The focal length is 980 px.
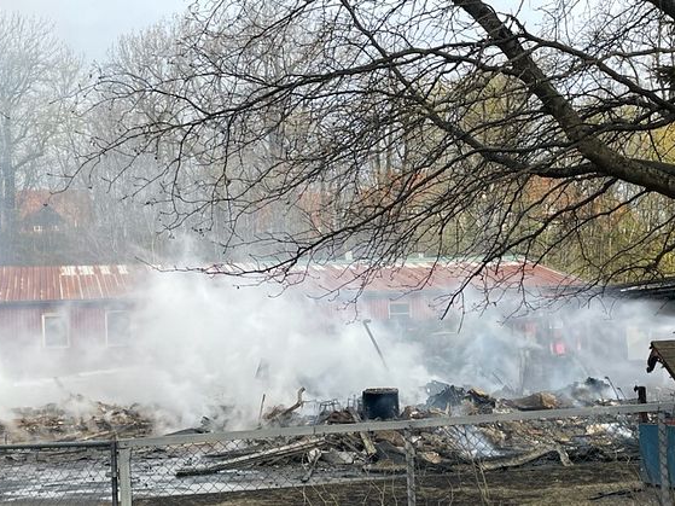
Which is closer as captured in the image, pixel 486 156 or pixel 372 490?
pixel 486 156

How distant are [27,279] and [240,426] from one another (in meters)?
16.4

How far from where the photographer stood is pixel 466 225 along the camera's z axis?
315 inches

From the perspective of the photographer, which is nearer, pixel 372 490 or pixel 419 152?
pixel 419 152

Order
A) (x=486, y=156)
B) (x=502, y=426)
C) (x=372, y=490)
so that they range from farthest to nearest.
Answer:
(x=502, y=426), (x=372, y=490), (x=486, y=156)

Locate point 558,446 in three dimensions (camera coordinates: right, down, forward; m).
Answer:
(3.35, 2.92, 14.86)

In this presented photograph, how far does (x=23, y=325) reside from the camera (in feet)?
104

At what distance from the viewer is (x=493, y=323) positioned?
92.2 ft

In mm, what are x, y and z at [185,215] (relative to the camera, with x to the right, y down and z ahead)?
(-1122, -276, 7232)

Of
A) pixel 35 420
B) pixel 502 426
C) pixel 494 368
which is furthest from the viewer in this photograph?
pixel 494 368

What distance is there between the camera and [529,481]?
12254 millimetres

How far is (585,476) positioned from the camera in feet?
40.2

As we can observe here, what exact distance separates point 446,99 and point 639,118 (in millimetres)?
1449

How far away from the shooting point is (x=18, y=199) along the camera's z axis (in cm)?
4185

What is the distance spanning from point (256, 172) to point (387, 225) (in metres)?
1.67

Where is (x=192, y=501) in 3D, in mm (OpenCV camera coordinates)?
(-1636, 2809, 11075)

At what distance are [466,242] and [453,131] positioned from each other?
1.86 meters

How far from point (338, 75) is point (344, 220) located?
110 cm

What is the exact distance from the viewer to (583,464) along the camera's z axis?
13.6m

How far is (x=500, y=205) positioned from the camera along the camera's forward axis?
7432 millimetres

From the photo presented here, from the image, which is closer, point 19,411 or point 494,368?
point 19,411

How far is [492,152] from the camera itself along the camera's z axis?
6.66 meters

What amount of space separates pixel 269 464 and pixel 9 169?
92.9ft
